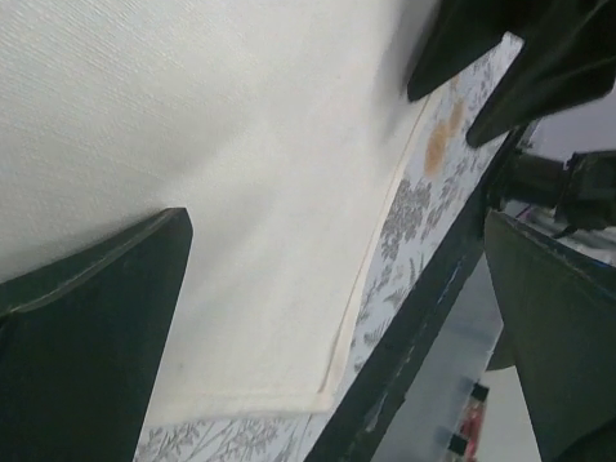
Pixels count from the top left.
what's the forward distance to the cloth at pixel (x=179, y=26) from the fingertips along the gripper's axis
0.036 metres

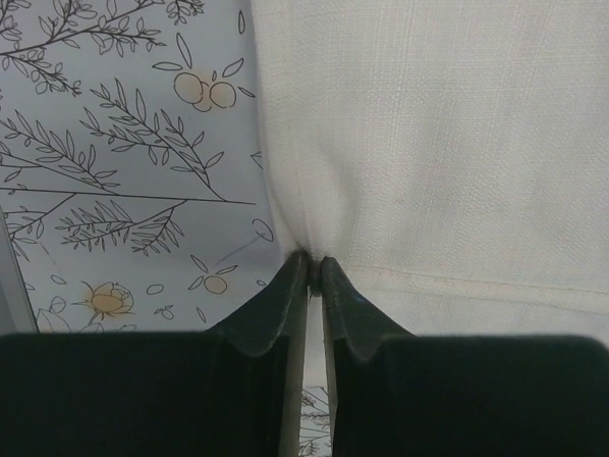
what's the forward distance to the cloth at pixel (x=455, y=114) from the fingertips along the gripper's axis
0.023 metres

